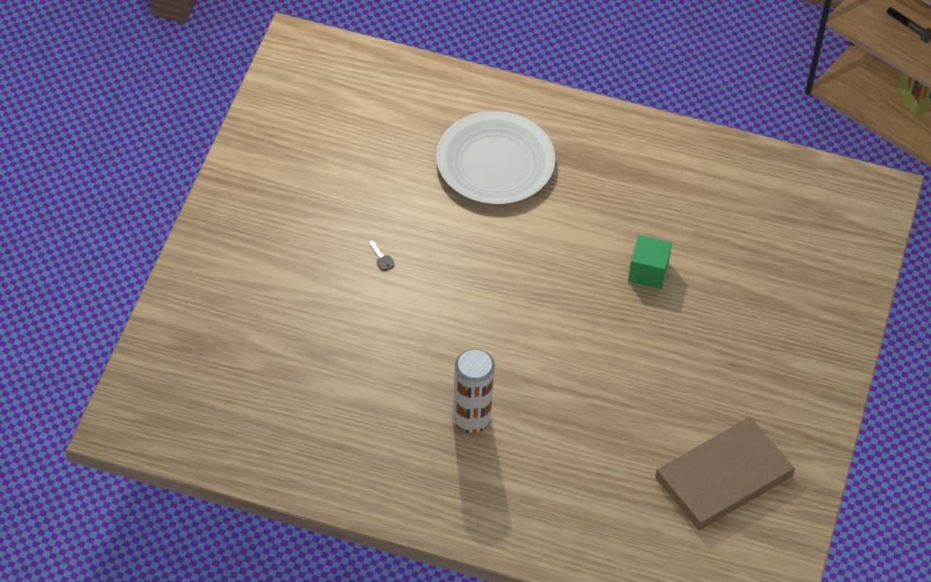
how far between the can near x=473, y=391 and the key near x=382, y=259
(in m) Roughly is fine. Format: JSON

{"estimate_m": 0.3}

depth of the can near x=473, y=391
(in m) Roughly is fine. Format: JSON

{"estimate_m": 3.3}

Please verify whether the lens is less than 6 metres from the key near x=382, y=259. Format: JSON

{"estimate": true}

ok so the spot at x=196, y=127 and the plate near x=495, y=157, which one is further away from the camera in this shot
Format: JSON

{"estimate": "spot at x=196, y=127"}

depth from camera for the box near x=724, y=473
(in m) Roughly is fine. Format: JSON

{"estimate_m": 3.3}

If I drew a straight line from the box near x=724, y=473 to the plate near x=495, y=157, how long would it be (m)? Roughly is fine. Format: JSON

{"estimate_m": 0.6}

Along the viewing direction, how far away is the spot at x=465, y=360 (m)? Roughly is fine. Format: JSON

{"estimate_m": 3.3}

How far away from the viewer does the spot at x=818, y=270 sit (m)? Roughly is fine. Format: JSON

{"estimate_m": 3.6}

